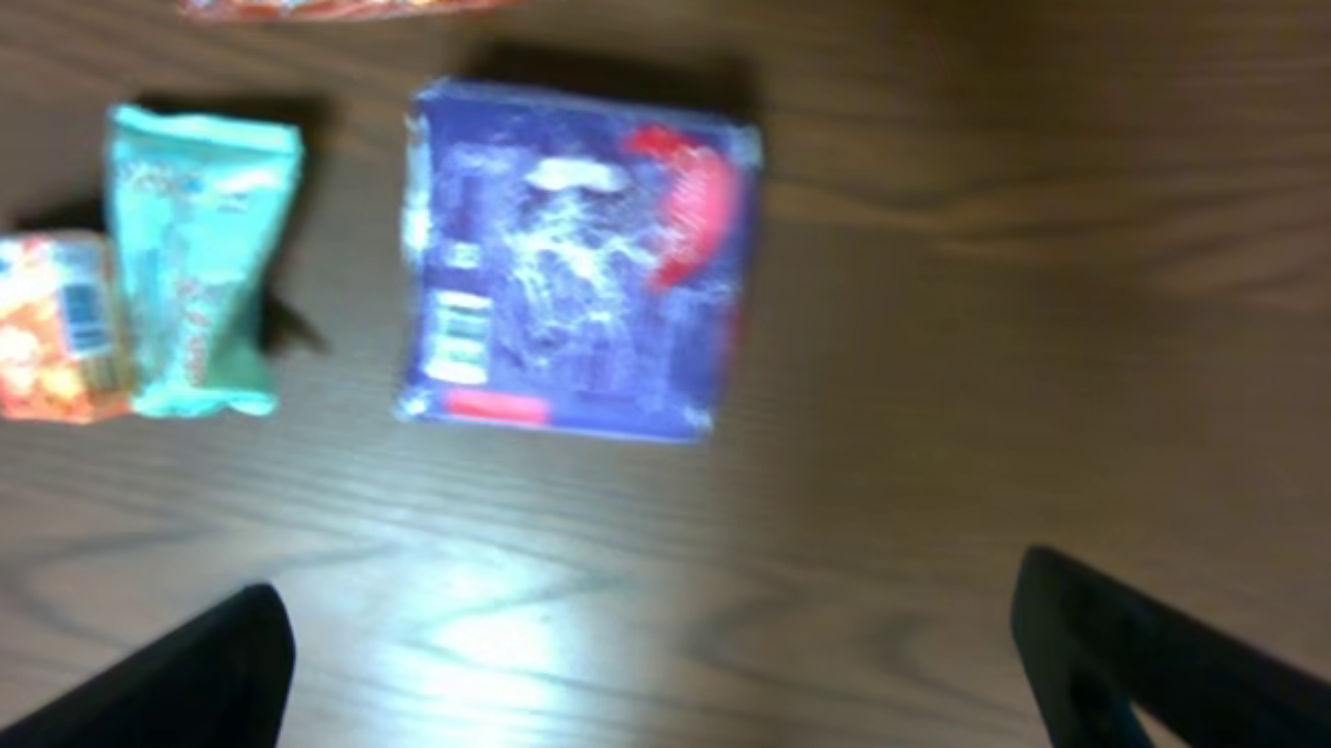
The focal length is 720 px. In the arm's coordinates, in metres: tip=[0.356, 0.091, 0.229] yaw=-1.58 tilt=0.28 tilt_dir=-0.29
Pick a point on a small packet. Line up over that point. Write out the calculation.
Small packet: at (45, 316)
Going straight down, the gripper lands at: (594, 380)
Offset right in the picture ≈ -0.211 m
Offset up in the picture ≈ 0.022 m
Picture right, in the arm's axes = (cos(yaw), sin(yaw)) = (cos(-1.58), sin(-1.58)) = (-0.009, -1.000)
Picture up, in the arm's axes = (-sin(yaw), cos(yaw)) = (1.000, -0.009)
Move = offset right × picture right + offset up × picture up = -0.211 × (-0.009, -1.000) + 0.022 × (1.000, -0.009) = (0.024, 0.211) m
Target = tip + move = (0.356, 0.091) + (0.024, 0.211) = (0.380, 0.302) m
Distance to move = √(0.024² + 0.211²) = 0.212 m
Lined up before the move (within 0.02 m)? 0.212 ≥ 0.02, so no
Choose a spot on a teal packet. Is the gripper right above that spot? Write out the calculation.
Teal packet: at (206, 168)
Going straight down, the gripper lands at: (594, 380)
Offset right in the picture ≈ -0.148 m
Offset up in the picture ≈ 0.079 m
Picture right, in the arm's axes = (cos(yaw), sin(yaw)) = (cos(-1.58), sin(-1.58)) = (-0.009, -1.000)
Picture up, in the arm's axes = (-sin(yaw), cos(yaw)) = (1.000, -0.009)
Move = offset right × picture right + offset up × picture up = -0.148 × (-0.009, -1.000) + 0.079 × (1.000, -0.009) = (0.080, 0.147) m
Target = tip + move = (0.356, 0.091) + (0.080, 0.147) = (0.436, 0.238) m
Distance to move = √(0.080² + 0.147²) = 0.167 m
Lined up (within 0.02 m)? 0.167 ≥ 0.02, so no
